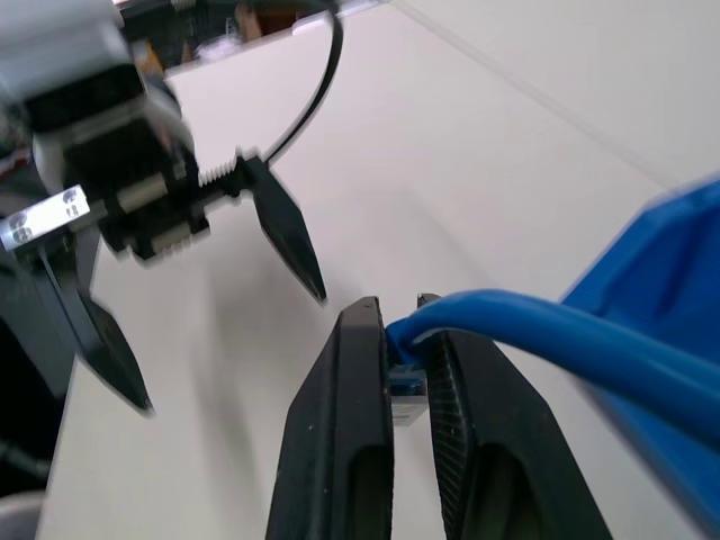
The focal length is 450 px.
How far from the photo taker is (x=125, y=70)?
0.425 ft

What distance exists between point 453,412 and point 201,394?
0.213 meters

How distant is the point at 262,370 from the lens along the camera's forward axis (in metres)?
0.249

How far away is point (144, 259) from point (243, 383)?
0.312 ft

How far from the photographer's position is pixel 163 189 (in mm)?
174

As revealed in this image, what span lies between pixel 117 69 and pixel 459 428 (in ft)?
0.437

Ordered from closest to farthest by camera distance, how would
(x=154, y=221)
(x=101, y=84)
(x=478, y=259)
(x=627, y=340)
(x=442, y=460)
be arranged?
(x=627, y=340), (x=442, y=460), (x=101, y=84), (x=154, y=221), (x=478, y=259)

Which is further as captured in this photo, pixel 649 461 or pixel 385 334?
pixel 649 461

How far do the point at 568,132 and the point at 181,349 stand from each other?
313 mm

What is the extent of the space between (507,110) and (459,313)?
35.2cm

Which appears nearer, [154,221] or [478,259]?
[154,221]

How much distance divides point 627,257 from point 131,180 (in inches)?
7.62

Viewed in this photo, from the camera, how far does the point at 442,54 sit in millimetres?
462

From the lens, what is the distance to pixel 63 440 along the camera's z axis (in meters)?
0.246

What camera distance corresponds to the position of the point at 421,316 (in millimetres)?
73

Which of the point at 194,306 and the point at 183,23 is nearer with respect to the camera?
the point at 183,23

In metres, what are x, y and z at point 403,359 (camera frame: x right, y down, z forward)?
(0.009, 0.017, 0.083)

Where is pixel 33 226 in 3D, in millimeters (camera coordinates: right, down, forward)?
(-118, -16, 160)

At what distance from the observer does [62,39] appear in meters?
0.121

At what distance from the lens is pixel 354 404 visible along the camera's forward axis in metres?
0.063

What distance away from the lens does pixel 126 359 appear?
0.523 feet

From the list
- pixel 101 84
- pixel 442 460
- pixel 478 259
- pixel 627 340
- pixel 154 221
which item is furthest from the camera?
pixel 478 259

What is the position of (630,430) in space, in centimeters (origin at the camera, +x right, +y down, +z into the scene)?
(11.9, 6.9, 19.0)
